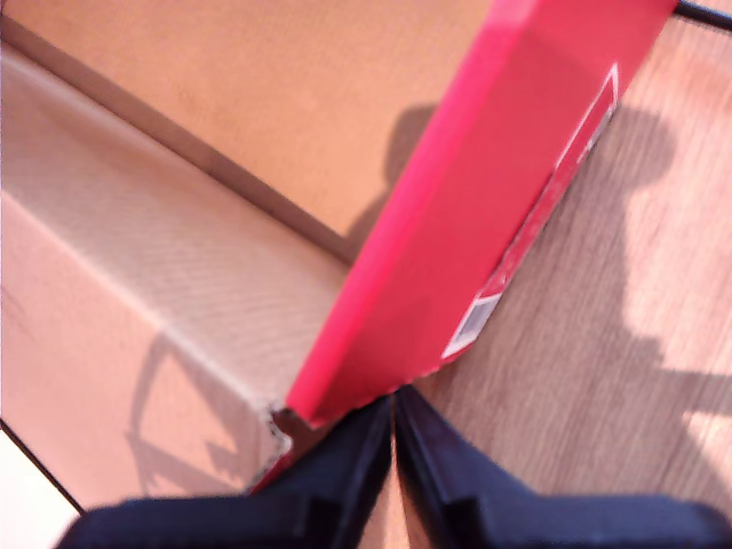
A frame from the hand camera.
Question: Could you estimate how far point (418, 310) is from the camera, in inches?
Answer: 4.2

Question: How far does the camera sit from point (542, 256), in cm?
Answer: 18.7

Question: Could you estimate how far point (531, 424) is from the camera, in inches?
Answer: 7.4

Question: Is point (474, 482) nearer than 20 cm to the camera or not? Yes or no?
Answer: Yes

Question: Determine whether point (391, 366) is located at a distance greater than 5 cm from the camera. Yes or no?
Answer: Yes

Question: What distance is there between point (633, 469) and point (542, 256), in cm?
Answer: 7.8

